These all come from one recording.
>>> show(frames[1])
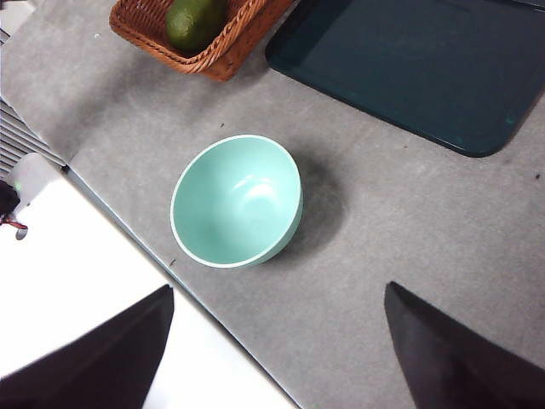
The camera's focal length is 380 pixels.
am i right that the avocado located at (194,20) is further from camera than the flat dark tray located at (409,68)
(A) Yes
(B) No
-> (A) Yes
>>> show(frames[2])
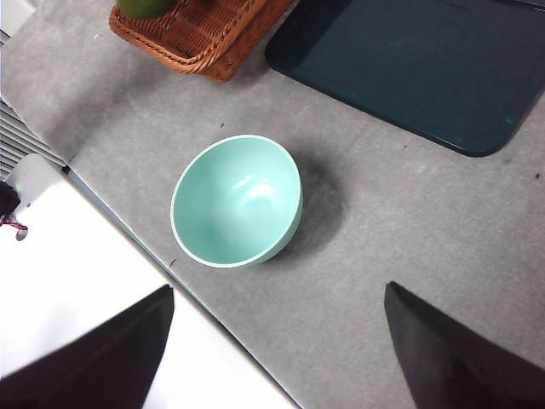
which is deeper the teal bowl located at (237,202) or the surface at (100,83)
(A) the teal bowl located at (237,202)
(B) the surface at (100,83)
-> (B) the surface at (100,83)
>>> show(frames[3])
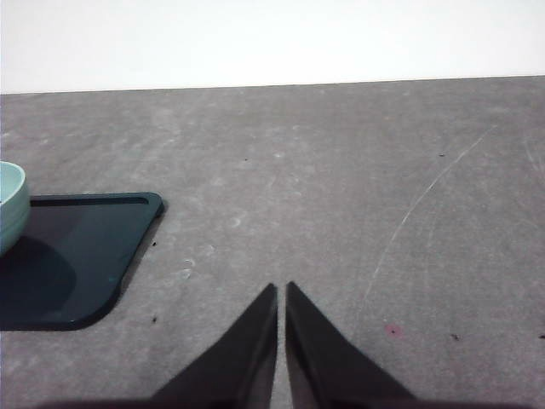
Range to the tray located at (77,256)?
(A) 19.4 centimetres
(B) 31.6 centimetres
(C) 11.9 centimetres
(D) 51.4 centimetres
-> (B) 31.6 centimetres
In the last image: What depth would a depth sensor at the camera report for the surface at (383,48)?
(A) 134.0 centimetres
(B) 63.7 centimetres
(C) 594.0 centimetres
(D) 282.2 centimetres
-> (B) 63.7 centimetres
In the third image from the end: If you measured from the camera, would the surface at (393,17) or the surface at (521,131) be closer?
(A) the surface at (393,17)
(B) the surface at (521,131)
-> (B) the surface at (521,131)
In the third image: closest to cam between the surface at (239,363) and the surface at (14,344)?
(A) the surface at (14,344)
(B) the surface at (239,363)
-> (B) the surface at (239,363)
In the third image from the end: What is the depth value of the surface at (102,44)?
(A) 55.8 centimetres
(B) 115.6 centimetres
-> (A) 55.8 centimetres
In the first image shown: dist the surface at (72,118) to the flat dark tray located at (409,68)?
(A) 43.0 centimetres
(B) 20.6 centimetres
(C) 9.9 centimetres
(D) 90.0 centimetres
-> (A) 43.0 centimetres
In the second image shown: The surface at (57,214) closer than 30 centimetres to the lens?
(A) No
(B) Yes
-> (A) No
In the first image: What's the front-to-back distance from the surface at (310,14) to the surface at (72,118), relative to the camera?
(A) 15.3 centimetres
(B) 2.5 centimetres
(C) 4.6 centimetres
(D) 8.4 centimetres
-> (D) 8.4 centimetres
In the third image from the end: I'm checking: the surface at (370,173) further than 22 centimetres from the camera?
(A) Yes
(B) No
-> (A) Yes
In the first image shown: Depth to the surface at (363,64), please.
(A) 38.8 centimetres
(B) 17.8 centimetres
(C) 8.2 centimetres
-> (A) 38.8 centimetres
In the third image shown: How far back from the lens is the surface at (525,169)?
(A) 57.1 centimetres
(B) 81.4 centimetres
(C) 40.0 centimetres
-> (C) 40.0 centimetres
